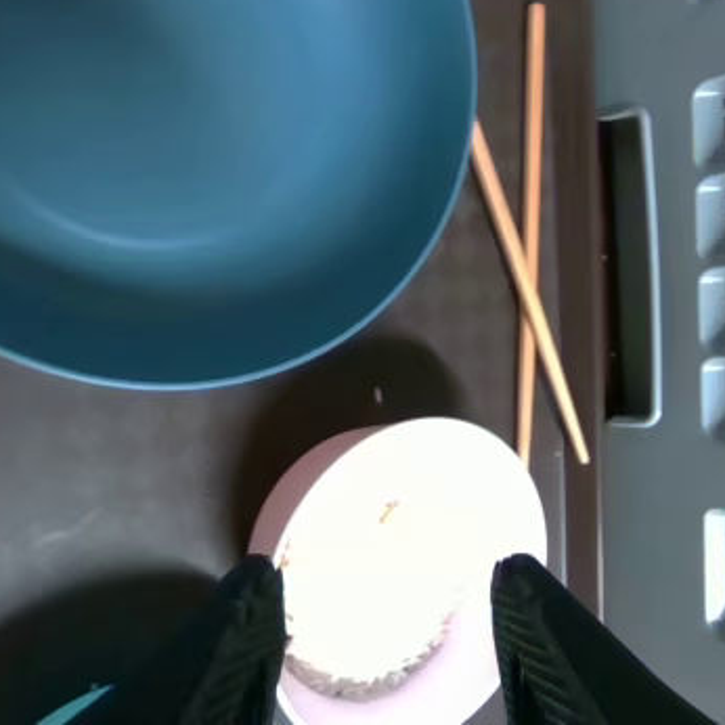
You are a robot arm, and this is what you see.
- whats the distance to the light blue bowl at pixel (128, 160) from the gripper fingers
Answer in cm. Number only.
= 17.8
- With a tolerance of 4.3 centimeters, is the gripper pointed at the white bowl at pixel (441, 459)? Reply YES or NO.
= NO
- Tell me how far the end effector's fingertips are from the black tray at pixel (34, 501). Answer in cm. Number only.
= 16.2
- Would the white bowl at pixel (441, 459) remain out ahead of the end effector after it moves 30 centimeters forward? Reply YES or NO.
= NO
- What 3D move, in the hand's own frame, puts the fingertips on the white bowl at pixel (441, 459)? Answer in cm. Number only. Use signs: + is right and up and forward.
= [2.3, -8.4, 15.0]
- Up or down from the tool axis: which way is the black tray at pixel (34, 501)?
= down
